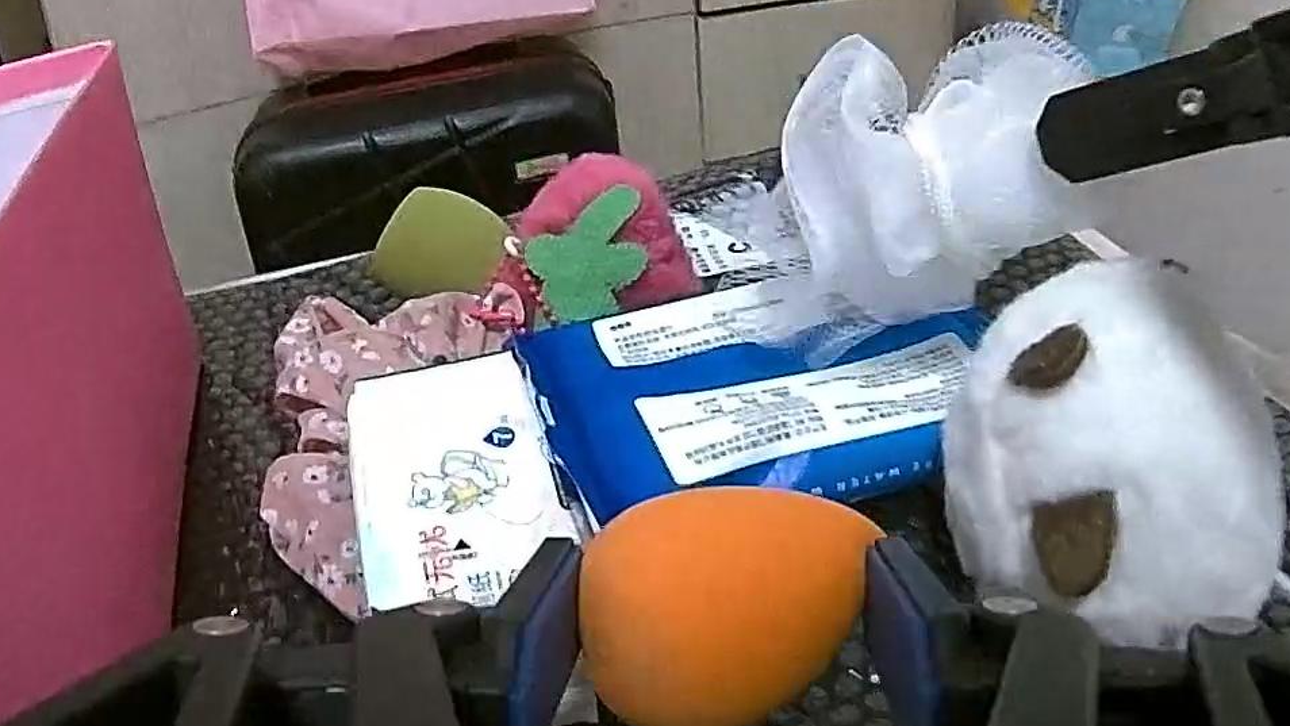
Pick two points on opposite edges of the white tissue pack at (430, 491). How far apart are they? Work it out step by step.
Real size ≈ 4.5 cm
Opposite edges: (354, 509), (550, 465)
Apparent size = √((550 - 354)² + (509 - 465)²) = 201 px
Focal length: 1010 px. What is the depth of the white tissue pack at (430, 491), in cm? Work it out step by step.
Depth = focal length × real size / apparent size = 1010 × 4.5 / 201 = 22.6 cm
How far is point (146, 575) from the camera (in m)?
0.20
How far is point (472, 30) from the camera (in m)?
0.86
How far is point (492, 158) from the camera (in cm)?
86.3
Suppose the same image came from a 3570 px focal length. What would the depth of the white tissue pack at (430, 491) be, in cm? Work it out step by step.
Depth = focal length × real size / apparent size = 3570 × 4.5 / 201 = 79.9 cm
